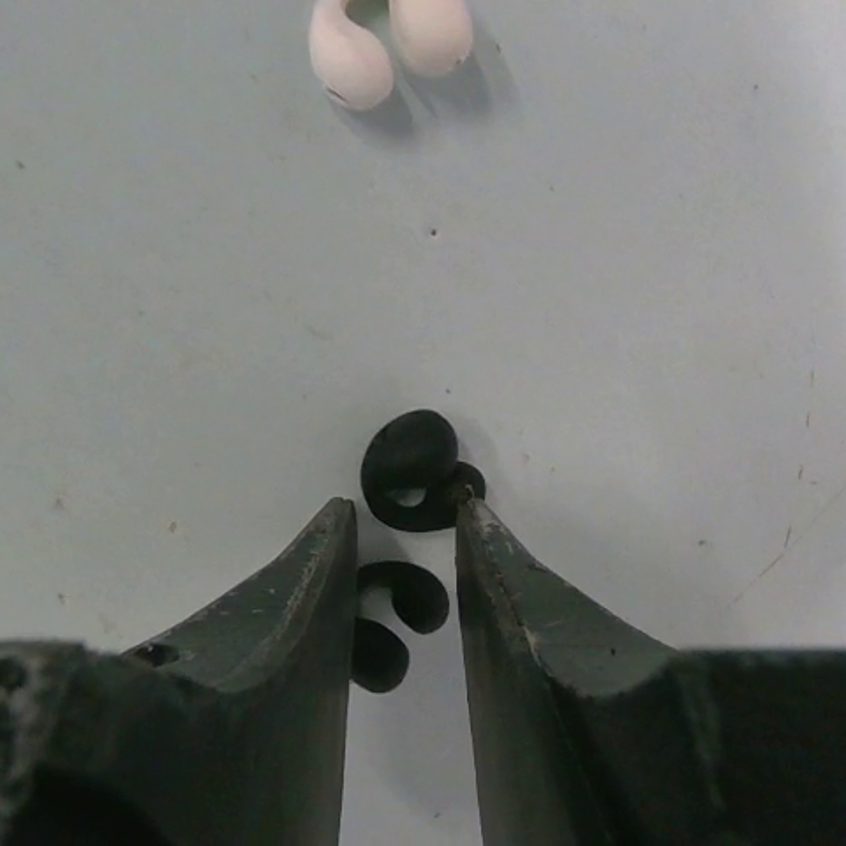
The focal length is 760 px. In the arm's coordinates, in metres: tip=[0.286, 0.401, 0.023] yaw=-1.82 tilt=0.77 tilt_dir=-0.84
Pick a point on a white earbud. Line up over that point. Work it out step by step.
White earbud: pixel (353, 71)
Where the gripper would land: (395, 507)
Error right in the image ≈ -0.010 m
Error up in the image ≈ 0.079 m
Image right, in the arm's axes = (cos(yaw), sin(yaw)) = (cos(-1.82), sin(-1.82)) = (-0.247, -0.969)
Image up, in the arm's axes = (-sin(yaw), cos(yaw)) = (0.969, -0.247)
Move = error right · image right + error up · image up = -0.010 · (-0.247, -0.969) + 0.079 · (0.969, -0.247) = (0.079, -0.010) m
New position = tip + move = (0.286, 0.401) + (0.079, -0.010) = (0.365, 0.391) m
Length of the move = √(0.079² + (-0.010)²) = 0.080 m
Already lined up (within 0.02 m)? 0.080 ≥ 0.02, so no
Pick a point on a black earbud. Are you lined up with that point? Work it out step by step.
Black earbud: pixel (418, 596)
Where the gripper would land: (395, 507)
Error right in the image ≈ 0.005 m
Error up in the image ≈ -0.021 m
Image right, in the arm's axes = (cos(yaw), sin(yaw)) = (cos(-1.82), sin(-1.82)) = (-0.247, -0.969)
Image up, in the arm's axes = (-sin(yaw), cos(yaw)) = (0.969, -0.247)
Move = error right · image right + error up · image up = 0.005 · (-0.247, -0.969) + (-0.021) · (0.969, -0.247) = (-0.022, 0.000) m
New position = tip + move = (0.286, 0.401) + (-0.022, 0.000) = (0.264, 0.401) m
Length of the move = √((-0.022)² + 0.000²) = 0.022 m
Lined up (within 0.02 m)? 0.022 ≥ 0.02, so no
